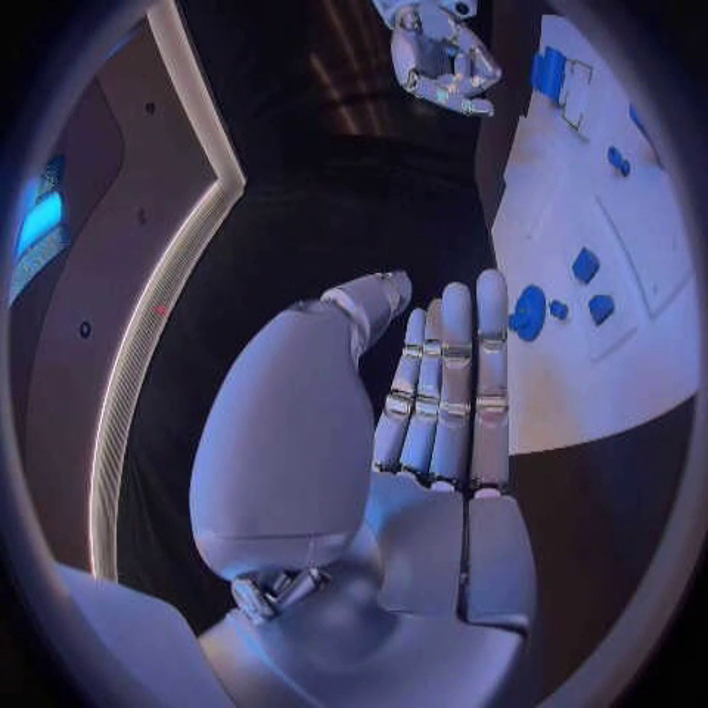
Q: Checking: how far is the spot at pixel column 323, row 177 from my camera right now?
(a) 2.98 meters
(b) 1.88 meters
(c) 1.18 meters
A: (c)
Q: How far is the spot at pixel column 219, row 220 to the spot at pixel column 232, row 226?
(a) 0.33 meters
(b) 0.23 meters
A: (a)
Q: The spot at pixel column 521, row 403 is how far from the camera?
(a) 0.21 meters
(b) 0.86 meters
(c) 0.42 meters
(d) 1.73 meters
A: (a)
Q: Give the depth of the spot at pixel column 270, row 201 relative to the camera.
(a) 2.62 meters
(b) 3.75 meters
(c) 1.28 meters
(d) 1.83 meters
A: (c)
Q: Report the point-to-point distance between the spot at pixel column 521, row 403 and the spot at pixel column 323, row 177.
(a) 1.49 meters
(b) 3.09 meters
A: (a)
Q: Say how far the spot at pixel column 239, row 280 is from the spot at pixel column 270, row 201.
(a) 0.63 meters
(b) 0.15 meters
(c) 0.30 meters
A: (a)
Q: Range to the spot at pixel column 219, row 220?
(a) 1.46 meters
(b) 2.36 meters
(c) 3.82 meters
(d) 0.90 meters
A: (a)
